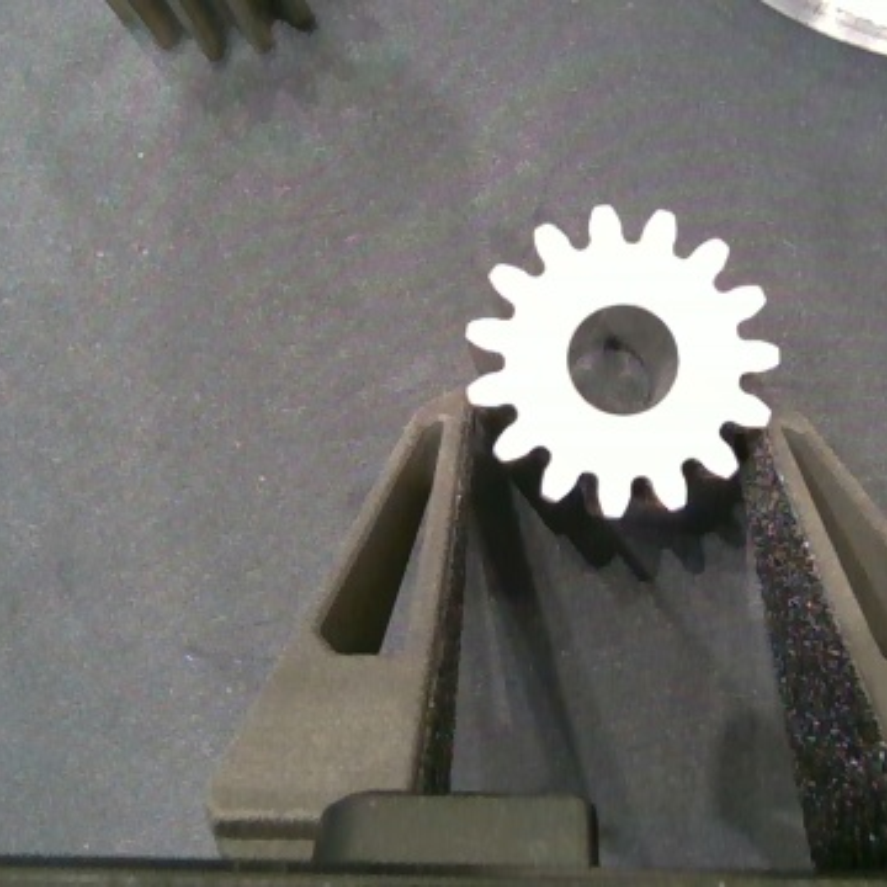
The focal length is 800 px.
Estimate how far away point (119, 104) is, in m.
0.130
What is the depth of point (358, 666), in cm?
7.5
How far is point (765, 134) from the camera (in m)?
0.135
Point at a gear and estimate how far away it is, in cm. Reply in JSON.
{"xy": [617, 279], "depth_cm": 10.9}
